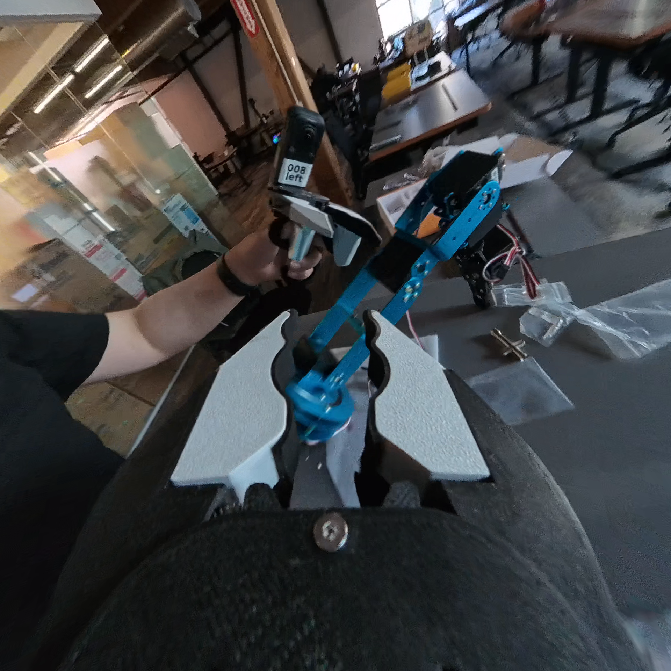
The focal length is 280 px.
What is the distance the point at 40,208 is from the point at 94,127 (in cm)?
102.8

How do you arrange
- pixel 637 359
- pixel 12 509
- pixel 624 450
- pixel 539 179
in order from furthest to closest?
1. pixel 539 179
2. pixel 12 509
3. pixel 637 359
4. pixel 624 450

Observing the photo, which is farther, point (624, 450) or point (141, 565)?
point (624, 450)

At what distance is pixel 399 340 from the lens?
10.8 cm

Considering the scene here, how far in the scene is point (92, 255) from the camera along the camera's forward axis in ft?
7.26

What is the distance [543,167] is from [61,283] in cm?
288.1

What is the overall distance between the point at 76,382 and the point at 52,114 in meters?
3.22

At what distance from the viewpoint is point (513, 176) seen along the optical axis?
1.00m

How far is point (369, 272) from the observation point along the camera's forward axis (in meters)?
0.27

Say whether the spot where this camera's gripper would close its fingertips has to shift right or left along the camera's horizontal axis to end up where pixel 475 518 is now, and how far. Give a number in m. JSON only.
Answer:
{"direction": "right", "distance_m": 0.029}

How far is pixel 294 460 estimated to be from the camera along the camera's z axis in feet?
1.03

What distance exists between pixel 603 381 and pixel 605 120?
3471 millimetres

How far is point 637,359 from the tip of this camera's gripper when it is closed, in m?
0.30

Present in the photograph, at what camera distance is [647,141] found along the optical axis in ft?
6.53

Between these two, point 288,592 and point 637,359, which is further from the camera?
point 637,359

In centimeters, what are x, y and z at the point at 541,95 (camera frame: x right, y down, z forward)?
(236.5, -275.8, 323.7)

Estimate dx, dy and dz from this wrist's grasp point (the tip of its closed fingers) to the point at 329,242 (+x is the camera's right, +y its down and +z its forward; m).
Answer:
(-0.006, -0.102, 0.197)

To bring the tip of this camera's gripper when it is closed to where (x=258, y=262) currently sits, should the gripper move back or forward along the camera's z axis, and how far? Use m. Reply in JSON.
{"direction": "forward", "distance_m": 0.250}

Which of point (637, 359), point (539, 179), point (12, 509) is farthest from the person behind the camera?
point (539, 179)

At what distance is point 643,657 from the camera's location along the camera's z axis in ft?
0.52

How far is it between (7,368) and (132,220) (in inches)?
111.75

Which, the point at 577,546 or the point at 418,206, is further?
the point at 418,206

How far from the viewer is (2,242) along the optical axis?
5.860 ft

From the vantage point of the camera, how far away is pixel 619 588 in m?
0.18

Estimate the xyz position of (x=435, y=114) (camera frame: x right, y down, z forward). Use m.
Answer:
(0.694, -1.534, 1.951)

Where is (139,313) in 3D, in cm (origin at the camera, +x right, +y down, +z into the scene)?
(-36.3, -4.0, 52.1)

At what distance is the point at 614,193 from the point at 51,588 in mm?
2850
